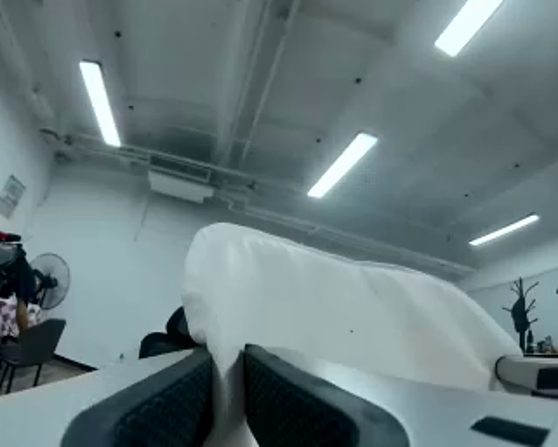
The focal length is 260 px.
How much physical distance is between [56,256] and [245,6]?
3.723 metres

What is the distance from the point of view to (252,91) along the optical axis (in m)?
2.787

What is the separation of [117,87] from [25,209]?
2341 mm

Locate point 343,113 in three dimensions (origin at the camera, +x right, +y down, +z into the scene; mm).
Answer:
(805, -1305, 3091)

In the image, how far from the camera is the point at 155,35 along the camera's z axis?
2.039 metres

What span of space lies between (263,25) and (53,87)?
258.2 cm

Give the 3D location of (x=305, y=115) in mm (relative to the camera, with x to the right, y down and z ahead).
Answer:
(351, -1321, 3163)

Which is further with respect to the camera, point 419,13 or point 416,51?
point 416,51

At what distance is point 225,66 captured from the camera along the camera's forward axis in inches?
96.21

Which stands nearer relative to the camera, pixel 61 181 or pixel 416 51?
pixel 416 51

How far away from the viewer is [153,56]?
7.378 ft

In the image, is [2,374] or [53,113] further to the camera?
[53,113]

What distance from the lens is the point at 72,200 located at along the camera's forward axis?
10.669 ft

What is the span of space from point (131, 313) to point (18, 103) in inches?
125.89

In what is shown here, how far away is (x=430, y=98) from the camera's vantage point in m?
2.717

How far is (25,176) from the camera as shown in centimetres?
259.2

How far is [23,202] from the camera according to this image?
2656mm

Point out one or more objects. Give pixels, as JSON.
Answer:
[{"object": "cushion", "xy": [350, 303]}]
